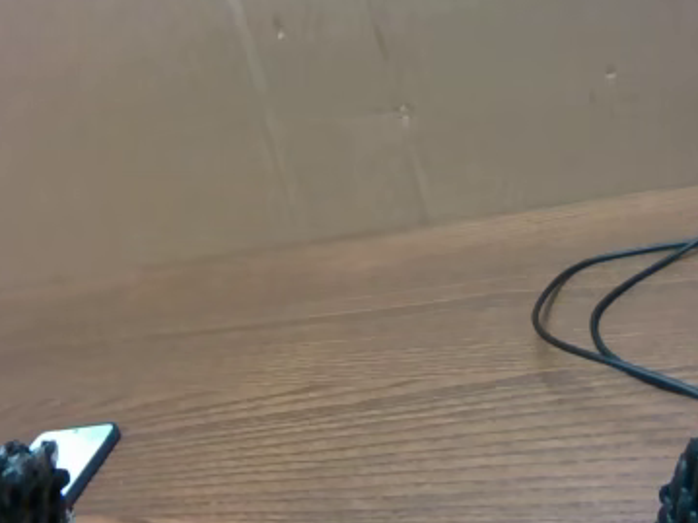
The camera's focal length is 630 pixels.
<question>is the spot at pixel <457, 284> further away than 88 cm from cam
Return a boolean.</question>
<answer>false</answer>
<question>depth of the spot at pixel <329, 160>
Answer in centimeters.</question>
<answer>66.1</answer>
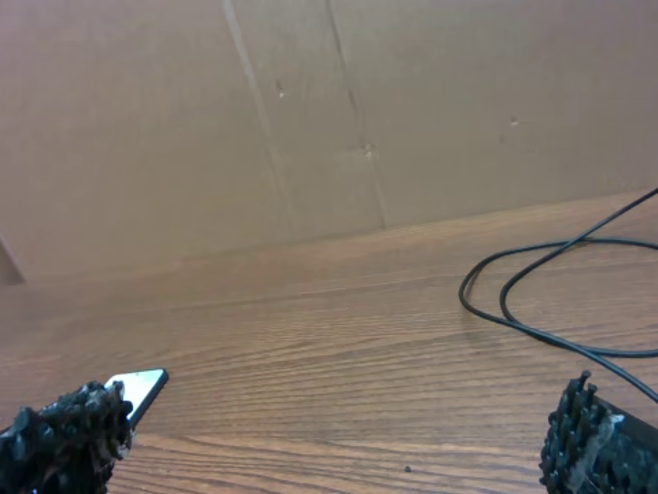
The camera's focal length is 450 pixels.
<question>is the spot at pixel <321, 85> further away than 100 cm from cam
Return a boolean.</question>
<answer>false</answer>
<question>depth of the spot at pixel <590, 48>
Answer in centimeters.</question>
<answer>47.8</answer>
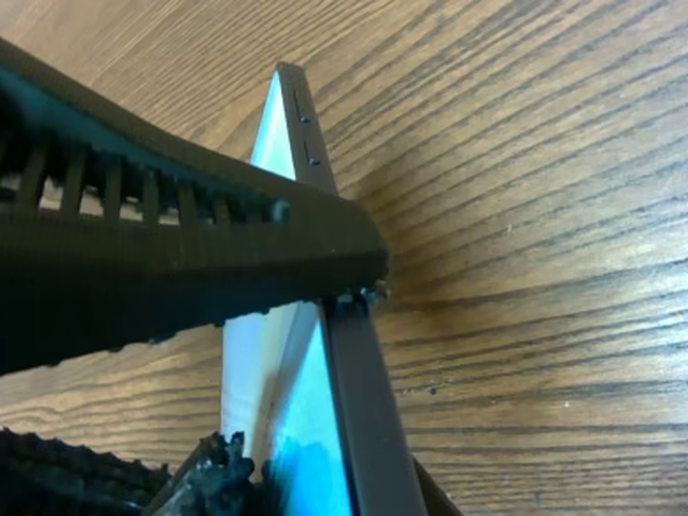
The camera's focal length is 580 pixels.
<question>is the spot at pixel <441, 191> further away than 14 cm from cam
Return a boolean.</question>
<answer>true</answer>
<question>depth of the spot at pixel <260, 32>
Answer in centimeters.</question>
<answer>28.6</answer>
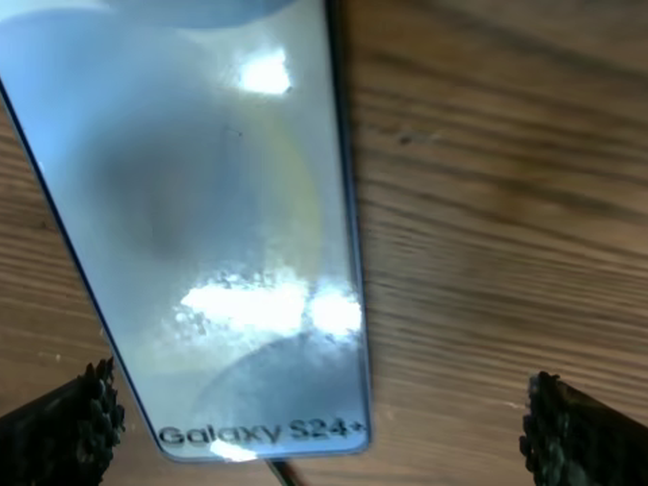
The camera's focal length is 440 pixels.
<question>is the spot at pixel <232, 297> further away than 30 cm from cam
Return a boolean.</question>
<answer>false</answer>
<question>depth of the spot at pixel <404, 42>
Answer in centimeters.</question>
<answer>9.7</answer>
